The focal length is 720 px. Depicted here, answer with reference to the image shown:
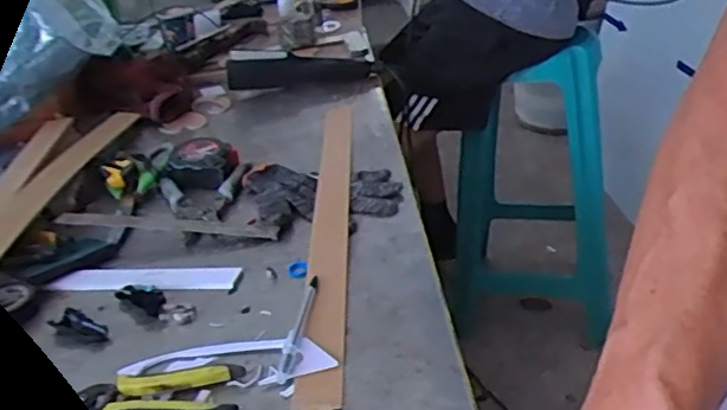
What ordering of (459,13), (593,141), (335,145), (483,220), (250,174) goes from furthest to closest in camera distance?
1. (483,220)
2. (593,141)
3. (459,13)
4. (335,145)
5. (250,174)

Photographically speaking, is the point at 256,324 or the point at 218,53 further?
the point at 218,53

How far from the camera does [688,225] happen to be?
11.32 inches

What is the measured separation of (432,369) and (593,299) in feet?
4.42

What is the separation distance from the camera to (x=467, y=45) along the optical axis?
4.701 ft

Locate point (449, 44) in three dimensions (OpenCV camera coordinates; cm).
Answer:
(17.3, -32.3, 145.0)

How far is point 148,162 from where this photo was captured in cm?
92.4

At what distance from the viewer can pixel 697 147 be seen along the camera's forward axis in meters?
0.30

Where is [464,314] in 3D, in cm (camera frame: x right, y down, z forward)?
(24.4, 26.4, 173.8)

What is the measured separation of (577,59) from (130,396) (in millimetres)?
1209

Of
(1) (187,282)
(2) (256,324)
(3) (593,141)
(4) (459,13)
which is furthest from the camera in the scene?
(3) (593,141)

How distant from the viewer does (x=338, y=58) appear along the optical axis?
124.1 centimetres

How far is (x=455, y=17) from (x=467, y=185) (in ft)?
1.44

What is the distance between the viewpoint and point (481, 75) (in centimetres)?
142.9

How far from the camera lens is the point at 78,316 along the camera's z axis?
2.197ft

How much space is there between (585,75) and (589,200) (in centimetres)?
32.3

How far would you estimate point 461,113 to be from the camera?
146.3 cm

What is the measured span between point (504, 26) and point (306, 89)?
0.45 meters

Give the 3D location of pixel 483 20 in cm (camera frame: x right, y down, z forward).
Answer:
(23.8, -36.5, 142.7)

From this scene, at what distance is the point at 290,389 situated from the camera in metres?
0.56

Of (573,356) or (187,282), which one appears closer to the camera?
(187,282)

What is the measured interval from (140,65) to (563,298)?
117.3 centimetres

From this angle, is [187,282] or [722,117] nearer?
[722,117]
